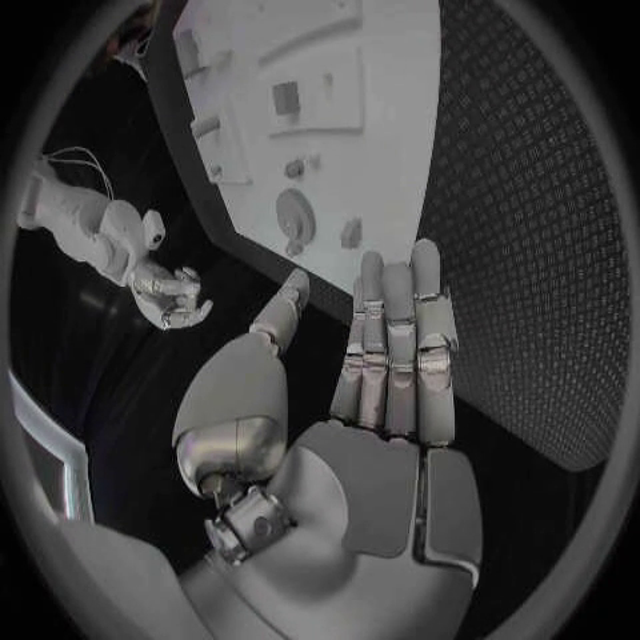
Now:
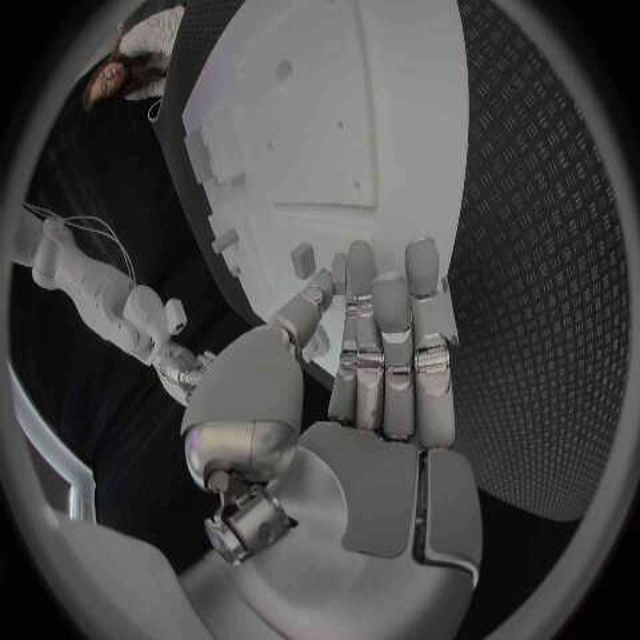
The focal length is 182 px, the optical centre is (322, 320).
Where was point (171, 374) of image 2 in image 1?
[145, 285]
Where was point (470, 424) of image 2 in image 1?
[481, 307]
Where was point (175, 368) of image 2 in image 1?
[149, 277]
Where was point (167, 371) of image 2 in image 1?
[141, 284]
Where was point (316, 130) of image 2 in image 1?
out of view
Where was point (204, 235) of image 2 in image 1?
[186, 159]
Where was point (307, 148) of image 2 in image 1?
out of view
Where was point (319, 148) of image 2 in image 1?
out of view
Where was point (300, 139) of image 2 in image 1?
out of view
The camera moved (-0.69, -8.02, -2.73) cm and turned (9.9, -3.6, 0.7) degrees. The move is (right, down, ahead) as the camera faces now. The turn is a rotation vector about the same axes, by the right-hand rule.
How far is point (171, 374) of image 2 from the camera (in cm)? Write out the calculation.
In image 1: (145, 285)
Lens distortion: too large to triangulate
Depth ≈ 25.4 cm
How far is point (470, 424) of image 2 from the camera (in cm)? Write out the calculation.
In image 1: (481, 307)
Lens distortion: too large to triangulate
Depth ≈ 14.5 cm
